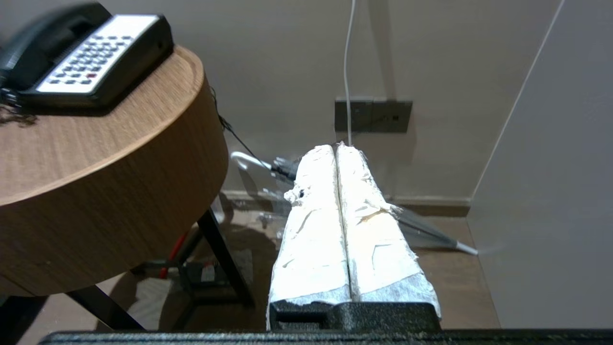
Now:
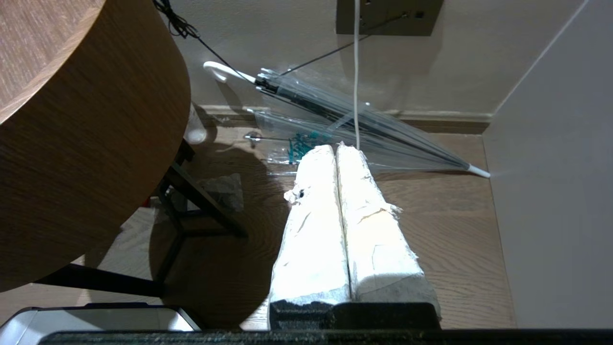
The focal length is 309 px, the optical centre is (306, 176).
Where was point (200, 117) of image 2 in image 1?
[221, 201]
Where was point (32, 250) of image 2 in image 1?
[114, 247]
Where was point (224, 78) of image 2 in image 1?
[245, 167]
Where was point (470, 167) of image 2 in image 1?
[458, 244]
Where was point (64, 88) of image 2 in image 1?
[170, 134]
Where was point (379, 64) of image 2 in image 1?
[369, 155]
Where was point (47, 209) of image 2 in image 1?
[136, 213]
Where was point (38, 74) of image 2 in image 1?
[157, 126]
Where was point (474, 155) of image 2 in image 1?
[462, 235]
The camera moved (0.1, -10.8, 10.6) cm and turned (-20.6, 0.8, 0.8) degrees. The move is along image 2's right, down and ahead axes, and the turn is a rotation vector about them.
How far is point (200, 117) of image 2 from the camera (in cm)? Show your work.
Same point in image 1: (221, 201)
Lens distortion: small
Corrected for the turn = (221, 201) rotated by (20.6, -0.8, -0.8) degrees = (213, 89)
Disparity in y = 89 - 117 = -28 px
Pixels from centre = 89 - 176 = -87 px
Depth = (focal length * move down - pixels from centre * move ahead) / disparity = (309 * (-10.8) - (-87) * 10.6) / (-28) = (-3337.2 - (-922.2)) / (-28) = -2415 / (-28) = 86.2 cm
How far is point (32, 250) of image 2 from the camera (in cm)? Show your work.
Same point in image 1: (114, 247)
Lens distortion: small
Corrected for the turn = (114, 247) rotated by (20.6, -0.8, -0.8) degrees = (112, 137)
Disparity in y = 137 - 250 = -113 px
Pixels from centre = 137 - 176 = -39 px
Depth = (focal length * move down - pixels from centre * move ahead) / disparity = (309 * (-10.8) - (-39) * 10.6) / (-113) = (-3337.2 - (-413.4)) / (-113) = -2923.8 / (-113) = 25.9 cm
